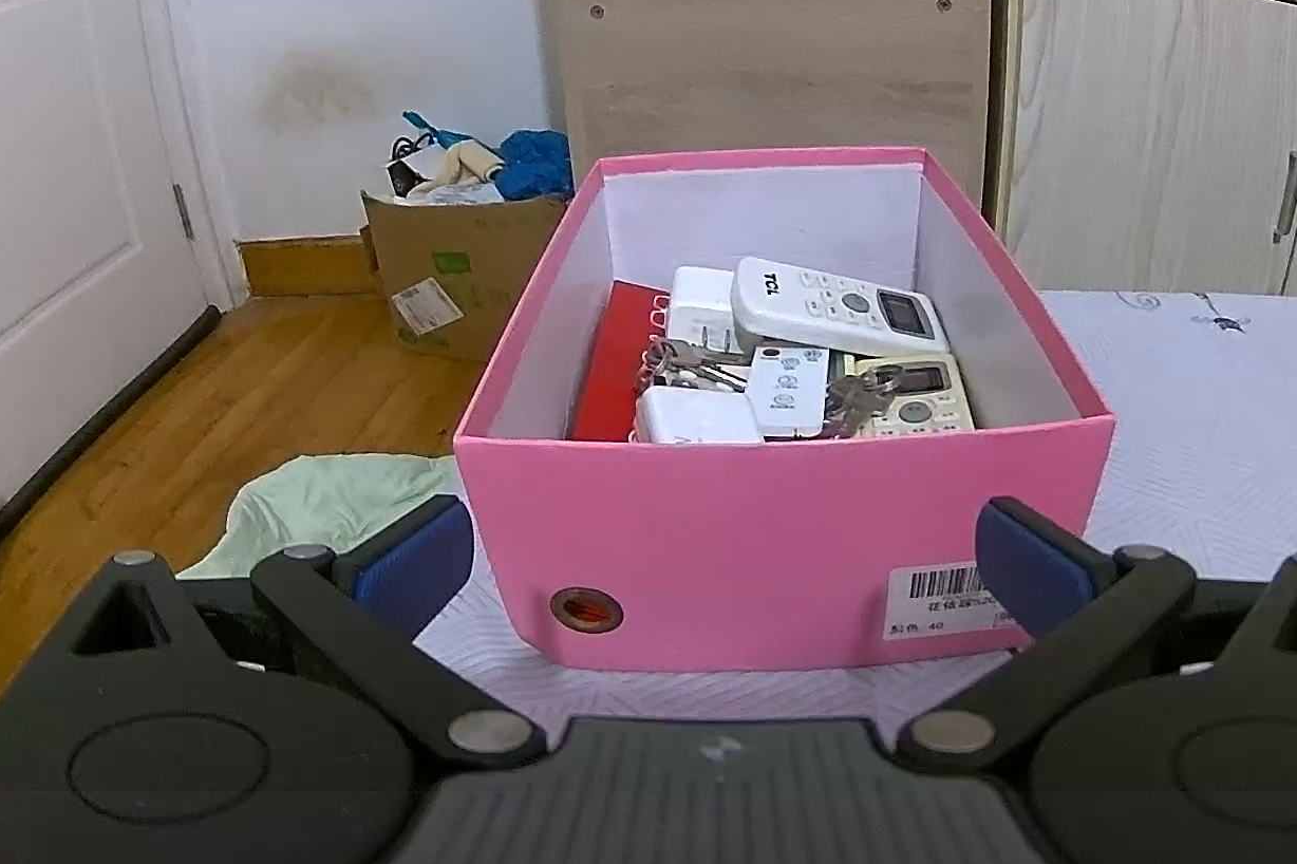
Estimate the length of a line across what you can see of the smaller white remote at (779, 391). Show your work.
True size ≈ 3.9 cm
Edge pixels: (745, 389), (826, 396)
Size in pixels = √((826 - 745)² + (396 - 389)²) = 81 px
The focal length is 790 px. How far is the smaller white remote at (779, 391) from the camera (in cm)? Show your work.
Depth = focal length · true size / size in pixels = 790 · 3.9 / 81 = 38.0 cm
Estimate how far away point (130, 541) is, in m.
0.79
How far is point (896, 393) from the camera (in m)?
0.39
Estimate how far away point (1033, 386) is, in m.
0.29
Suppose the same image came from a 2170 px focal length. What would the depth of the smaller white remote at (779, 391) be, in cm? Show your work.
Depth = focal length · true size / size in pixels = 2170 · 3.9 / 81 = 104.5 cm
